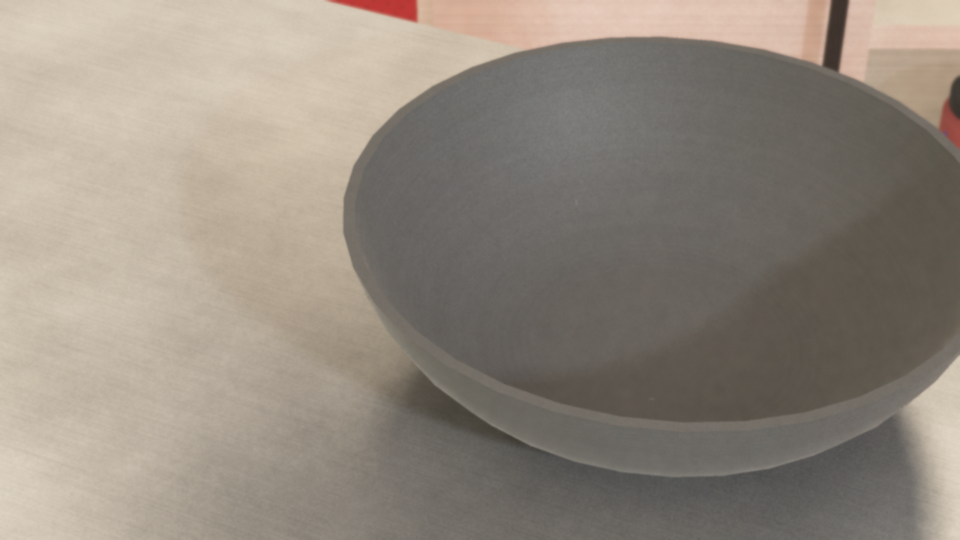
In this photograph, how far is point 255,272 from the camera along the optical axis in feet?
1.817

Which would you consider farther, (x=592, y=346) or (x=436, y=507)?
(x=592, y=346)

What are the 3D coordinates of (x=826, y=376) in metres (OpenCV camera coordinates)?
(0.087, 0.027, 0.515)

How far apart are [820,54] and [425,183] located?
2.578 ft

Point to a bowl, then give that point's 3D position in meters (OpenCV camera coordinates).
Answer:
(664, 251), at (0.050, -0.005, 0.556)

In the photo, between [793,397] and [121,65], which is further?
[121,65]

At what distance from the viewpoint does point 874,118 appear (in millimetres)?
541

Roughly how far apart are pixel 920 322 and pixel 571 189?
0.349ft

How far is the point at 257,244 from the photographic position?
1.849ft

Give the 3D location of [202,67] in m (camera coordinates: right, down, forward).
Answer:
(-0.087, -0.063, 0.635)

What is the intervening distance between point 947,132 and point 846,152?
937 millimetres

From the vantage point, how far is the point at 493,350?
1.710 feet

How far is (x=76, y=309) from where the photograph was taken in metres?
0.541

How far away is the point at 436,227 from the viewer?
0.535m

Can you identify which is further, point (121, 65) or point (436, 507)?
point (121, 65)

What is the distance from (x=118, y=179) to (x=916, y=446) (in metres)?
0.239

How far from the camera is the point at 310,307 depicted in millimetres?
542

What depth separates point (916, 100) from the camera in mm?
1607
